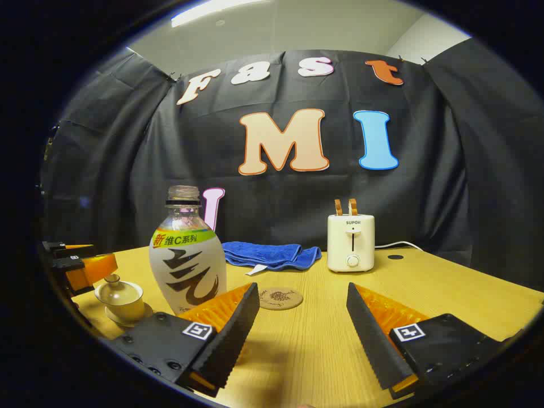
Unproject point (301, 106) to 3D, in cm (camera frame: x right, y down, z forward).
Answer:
(8.7, -40.1, 56.0)

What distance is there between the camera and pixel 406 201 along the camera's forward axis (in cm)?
46.5

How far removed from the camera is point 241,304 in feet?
0.333

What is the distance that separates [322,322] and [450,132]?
78.9cm

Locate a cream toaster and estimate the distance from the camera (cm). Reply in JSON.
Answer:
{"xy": [351, 240], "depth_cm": 32.1}

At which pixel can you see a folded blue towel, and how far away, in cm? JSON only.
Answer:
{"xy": [270, 253], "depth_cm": 48.7}

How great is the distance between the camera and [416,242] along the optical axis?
0.461 metres

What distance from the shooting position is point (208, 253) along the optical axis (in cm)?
11.6

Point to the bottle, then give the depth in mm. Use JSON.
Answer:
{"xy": [187, 260], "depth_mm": 104}

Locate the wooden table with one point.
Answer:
(453,294)

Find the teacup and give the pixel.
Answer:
(119, 298)

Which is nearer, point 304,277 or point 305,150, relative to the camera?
point 304,277

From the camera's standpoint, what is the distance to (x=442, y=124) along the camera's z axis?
1.251 feet

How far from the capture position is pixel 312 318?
19.7cm

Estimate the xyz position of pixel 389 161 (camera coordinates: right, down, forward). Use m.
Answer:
(0.368, -0.162, 0.477)

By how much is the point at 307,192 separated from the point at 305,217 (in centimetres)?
9.3

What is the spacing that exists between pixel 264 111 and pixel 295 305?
2.228 ft

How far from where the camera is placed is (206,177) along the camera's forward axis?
0.690 metres

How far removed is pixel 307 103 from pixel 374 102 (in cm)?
24.8

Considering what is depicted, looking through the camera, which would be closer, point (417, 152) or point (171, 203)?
point (171, 203)

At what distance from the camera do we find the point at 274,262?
0.418m

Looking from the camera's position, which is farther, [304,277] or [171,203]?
[304,277]
